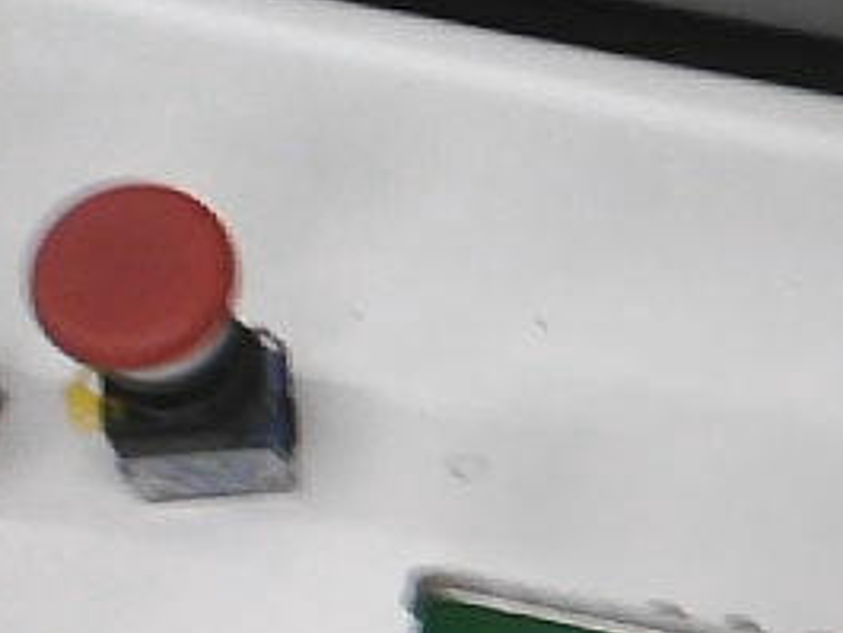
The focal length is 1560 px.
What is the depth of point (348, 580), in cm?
34.1
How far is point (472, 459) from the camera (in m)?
0.352
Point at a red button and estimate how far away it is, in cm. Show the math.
Position in the image: (132, 275)
Endpoints: (33, 278), (233, 278)
Span in pixels = 233 - 33 = 200 px
Actual span ≈ 3.6 cm
Depth = focal length · actual span / span in pixels = 1560 · 3.6 / 200 = 28.1 cm
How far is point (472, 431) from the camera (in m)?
0.355
